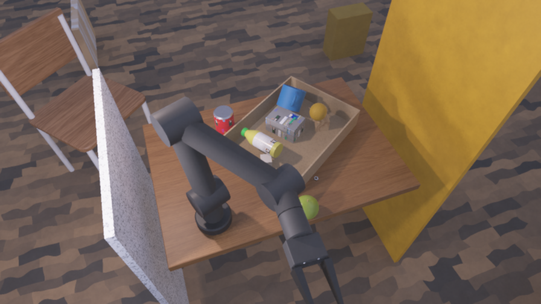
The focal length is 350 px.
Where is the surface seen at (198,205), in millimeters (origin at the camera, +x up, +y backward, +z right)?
(-136, -896, -182)

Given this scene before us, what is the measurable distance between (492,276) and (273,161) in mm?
1360

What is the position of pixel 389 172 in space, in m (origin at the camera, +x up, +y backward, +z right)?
(-0.067, -1.166, 0.392)

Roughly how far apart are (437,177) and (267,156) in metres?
0.639

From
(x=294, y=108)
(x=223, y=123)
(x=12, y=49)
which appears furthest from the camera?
(x=12, y=49)

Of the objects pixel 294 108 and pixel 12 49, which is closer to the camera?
pixel 294 108

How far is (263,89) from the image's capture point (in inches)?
101.90

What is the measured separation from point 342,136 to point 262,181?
50.6 cm

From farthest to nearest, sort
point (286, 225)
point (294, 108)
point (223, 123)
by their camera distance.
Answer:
point (294, 108)
point (223, 123)
point (286, 225)

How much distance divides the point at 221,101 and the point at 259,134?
4.689 feet

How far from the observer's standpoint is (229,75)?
2.684 metres

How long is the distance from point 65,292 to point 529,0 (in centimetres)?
207.8

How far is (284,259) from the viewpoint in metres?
1.797

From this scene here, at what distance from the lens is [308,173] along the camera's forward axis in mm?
1105

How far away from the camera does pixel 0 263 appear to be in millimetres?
1777

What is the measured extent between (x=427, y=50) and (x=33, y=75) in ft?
5.717

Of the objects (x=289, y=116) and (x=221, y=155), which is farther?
(x=289, y=116)

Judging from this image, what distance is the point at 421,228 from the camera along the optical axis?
1.489 metres

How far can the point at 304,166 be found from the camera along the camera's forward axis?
117.6 cm

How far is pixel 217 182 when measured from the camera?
0.929 metres

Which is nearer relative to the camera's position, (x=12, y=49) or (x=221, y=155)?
(x=221, y=155)

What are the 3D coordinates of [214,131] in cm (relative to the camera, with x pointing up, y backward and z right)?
(4.6, -79.5, -12.6)

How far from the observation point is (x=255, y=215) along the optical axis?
1.065 m
